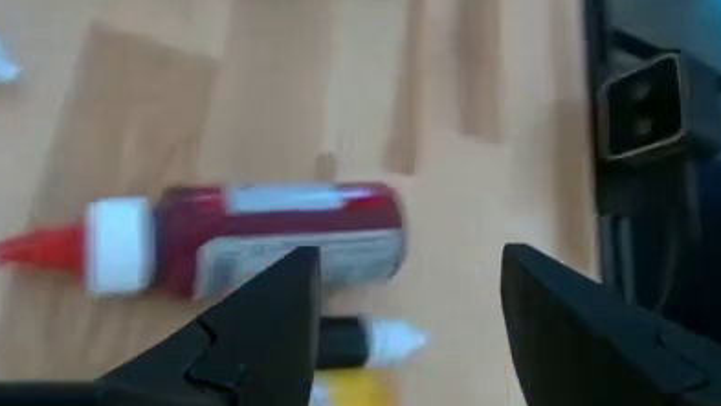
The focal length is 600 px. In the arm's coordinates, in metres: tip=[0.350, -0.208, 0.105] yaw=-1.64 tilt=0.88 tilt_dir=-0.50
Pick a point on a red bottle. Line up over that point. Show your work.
Red bottle: pixel (188, 247)
Going straight down, the gripper lands at: (246, 347)
Gap right in the picture ≈ -0.029 m
Gap up in the picture ≈ 0.022 m
Picture right, in the arm's axes = (cos(yaw), sin(yaw)) = (cos(-1.64), sin(-1.64)) = (-0.069, -0.998)
Picture up, in the arm's axes = (-sin(yaw), cos(yaw)) = (0.998, -0.069)
Move = gap right * picture right + gap up * picture up = -0.029 * (-0.069, -0.998) + 0.022 * (0.998, -0.069) = (0.024, 0.027) m
Target = tip + move = (0.350, -0.208) + (0.024, 0.027) = (0.374, -0.181) m
Length of the move = sqrt(0.024^2 + 0.027^2) = 0.036 m
Lined up before moving (within 0.02 m)? 0.036 >= 0.02, so no
